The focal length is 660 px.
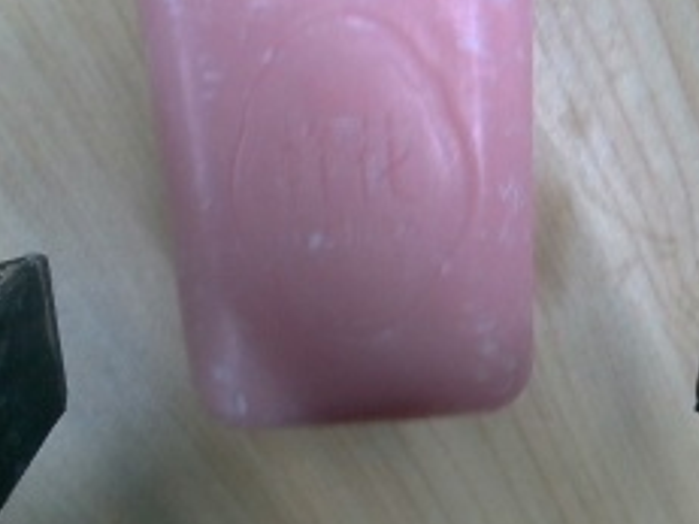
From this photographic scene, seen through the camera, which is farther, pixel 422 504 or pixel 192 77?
pixel 422 504

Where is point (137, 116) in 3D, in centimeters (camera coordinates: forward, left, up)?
(11.1, 3.6, 2.5)

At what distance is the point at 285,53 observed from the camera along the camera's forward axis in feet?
0.264

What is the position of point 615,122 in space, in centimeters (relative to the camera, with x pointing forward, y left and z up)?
(11.5, -4.7, 2.4)

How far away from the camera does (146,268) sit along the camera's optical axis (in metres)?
0.119

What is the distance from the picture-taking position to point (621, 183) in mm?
118

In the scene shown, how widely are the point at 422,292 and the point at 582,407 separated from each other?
6.0 cm

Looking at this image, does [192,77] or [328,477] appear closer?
[192,77]

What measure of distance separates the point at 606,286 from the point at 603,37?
1.76 inches

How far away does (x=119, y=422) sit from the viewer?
128 mm

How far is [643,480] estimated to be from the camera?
0.136 meters

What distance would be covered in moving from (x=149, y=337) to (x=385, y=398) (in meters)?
0.051

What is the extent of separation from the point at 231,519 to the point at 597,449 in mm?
76

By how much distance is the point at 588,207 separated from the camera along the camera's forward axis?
119 millimetres

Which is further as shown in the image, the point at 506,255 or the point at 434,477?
the point at 434,477

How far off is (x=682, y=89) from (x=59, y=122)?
0.107 m

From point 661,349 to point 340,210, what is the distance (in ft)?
0.256

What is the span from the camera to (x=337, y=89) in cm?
8.2

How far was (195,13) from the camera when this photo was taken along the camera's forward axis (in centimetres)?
8.0

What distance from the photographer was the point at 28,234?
116 mm

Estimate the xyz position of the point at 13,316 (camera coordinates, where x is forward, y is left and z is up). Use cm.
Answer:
(7.8, 4.0, -0.6)
